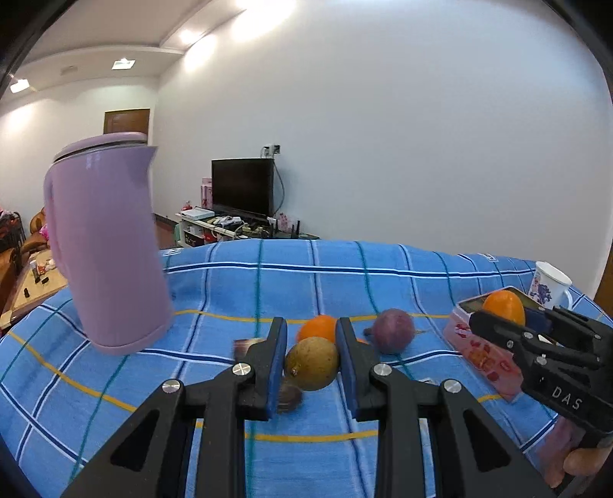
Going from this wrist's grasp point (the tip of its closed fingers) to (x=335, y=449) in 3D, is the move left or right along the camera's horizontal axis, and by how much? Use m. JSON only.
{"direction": "right", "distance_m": 0.021}

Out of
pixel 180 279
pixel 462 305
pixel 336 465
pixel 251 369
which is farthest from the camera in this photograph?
pixel 180 279

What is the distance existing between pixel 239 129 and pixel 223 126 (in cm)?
26.6

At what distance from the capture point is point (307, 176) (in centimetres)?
159.9

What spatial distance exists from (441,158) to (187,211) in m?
2.238

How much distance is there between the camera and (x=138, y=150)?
159 millimetres

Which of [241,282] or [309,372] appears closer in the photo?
[309,372]

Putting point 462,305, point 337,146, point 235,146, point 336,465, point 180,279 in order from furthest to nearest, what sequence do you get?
1. point 235,146
2. point 337,146
3. point 180,279
4. point 462,305
5. point 336,465

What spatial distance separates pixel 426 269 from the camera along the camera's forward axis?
0.362m

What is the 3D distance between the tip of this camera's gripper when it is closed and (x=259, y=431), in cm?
10.7

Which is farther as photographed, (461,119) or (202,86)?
(202,86)

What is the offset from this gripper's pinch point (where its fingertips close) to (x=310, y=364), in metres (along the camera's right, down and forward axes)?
(0.001, 0.010, -0.032)

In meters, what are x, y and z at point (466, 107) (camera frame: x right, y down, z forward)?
(0.863, -0.862, 0.854)

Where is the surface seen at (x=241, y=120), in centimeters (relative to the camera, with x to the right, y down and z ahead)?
(-60.9, -130.3, 179.4)

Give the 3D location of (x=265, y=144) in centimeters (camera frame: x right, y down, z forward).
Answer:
(-35.7, -98.1, 172.8)

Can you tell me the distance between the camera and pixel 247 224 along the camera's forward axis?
1740 mm

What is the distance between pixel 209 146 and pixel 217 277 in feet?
8.015

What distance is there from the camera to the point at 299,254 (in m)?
0.353

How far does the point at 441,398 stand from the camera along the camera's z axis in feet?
0.205

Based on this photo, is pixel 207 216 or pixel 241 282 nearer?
pixel 241 282

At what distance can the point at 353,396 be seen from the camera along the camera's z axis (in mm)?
73

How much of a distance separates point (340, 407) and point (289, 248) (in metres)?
0.241

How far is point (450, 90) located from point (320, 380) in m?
1.506

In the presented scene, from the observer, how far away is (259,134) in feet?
5.667

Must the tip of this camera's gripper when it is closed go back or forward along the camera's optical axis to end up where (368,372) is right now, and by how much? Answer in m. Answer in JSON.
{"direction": "back", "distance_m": 0.048}

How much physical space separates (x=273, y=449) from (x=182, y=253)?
1.026ft

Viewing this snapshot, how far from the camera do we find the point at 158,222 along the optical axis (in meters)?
3.397
